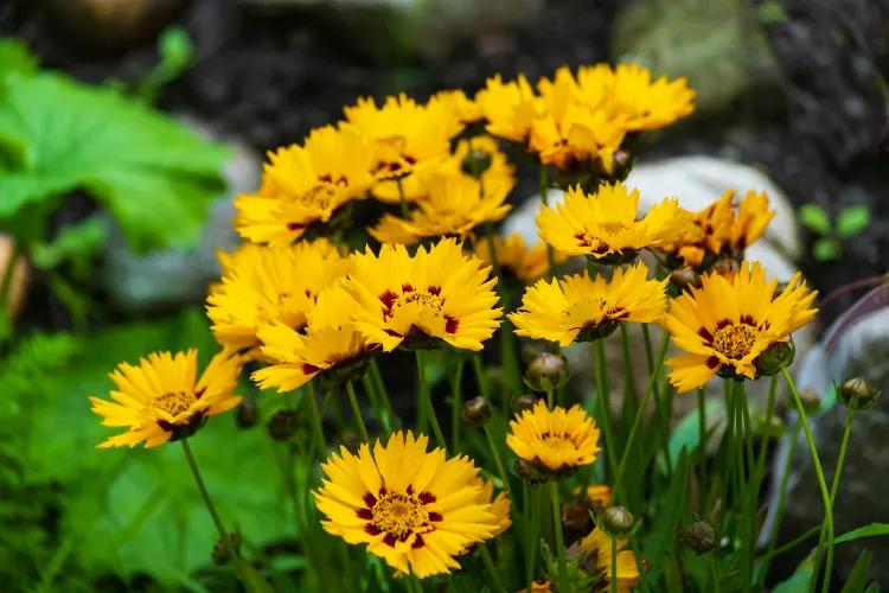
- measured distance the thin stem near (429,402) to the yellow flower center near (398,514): 4 centimeters
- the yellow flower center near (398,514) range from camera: 39 centimeters
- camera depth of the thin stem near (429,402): 41 centimeters
